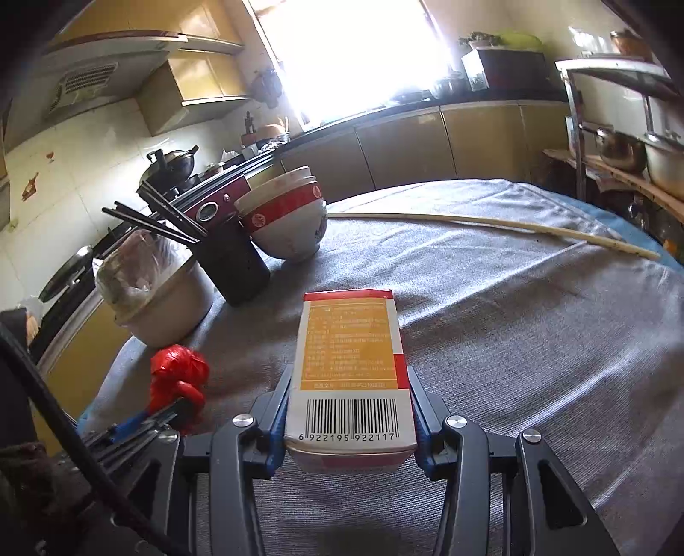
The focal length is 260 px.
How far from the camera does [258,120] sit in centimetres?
146.9

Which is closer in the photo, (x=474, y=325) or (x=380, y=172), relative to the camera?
(x=474, y=325)

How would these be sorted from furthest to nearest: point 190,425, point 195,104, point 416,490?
point 195,104 > point 190,425 > point 416,490

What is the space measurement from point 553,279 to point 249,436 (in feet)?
0.779

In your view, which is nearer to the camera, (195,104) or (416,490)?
(416,490)

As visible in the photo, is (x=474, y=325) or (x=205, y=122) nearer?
(x=474, y=325)

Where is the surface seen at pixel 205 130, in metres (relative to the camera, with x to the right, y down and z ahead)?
(-0.985, -1.205, 1.361)

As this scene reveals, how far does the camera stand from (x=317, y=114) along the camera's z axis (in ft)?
5.004

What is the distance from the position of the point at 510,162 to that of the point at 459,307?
1.264 m

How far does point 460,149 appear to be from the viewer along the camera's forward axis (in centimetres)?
101.3

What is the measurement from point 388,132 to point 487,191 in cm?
95.6

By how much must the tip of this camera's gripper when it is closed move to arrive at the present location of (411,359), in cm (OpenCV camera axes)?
(4.4, 0.3, 4.5)

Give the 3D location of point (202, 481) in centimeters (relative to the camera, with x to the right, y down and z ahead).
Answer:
(-11.4, 14.3, 15.0)

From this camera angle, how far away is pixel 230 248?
293 millimetres

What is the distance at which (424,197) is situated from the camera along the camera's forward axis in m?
0.382

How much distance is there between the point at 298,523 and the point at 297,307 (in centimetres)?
20.3

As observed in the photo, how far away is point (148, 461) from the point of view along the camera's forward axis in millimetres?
50

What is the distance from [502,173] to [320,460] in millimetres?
1407

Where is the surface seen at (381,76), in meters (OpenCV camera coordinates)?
(0.233, -1.503, 1.267)

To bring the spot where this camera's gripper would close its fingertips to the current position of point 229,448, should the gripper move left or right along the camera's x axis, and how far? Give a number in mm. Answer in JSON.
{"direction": "left", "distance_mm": 35}

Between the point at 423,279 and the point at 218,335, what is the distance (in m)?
0.236

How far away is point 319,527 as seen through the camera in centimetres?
10.4

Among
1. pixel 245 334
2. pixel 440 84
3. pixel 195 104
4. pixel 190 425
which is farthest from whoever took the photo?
pixel 440 84

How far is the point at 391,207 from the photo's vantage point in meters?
0.390

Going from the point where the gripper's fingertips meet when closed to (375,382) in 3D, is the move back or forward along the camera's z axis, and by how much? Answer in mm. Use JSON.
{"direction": "back", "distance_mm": 35}

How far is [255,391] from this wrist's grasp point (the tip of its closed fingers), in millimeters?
110

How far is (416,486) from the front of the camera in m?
0.109
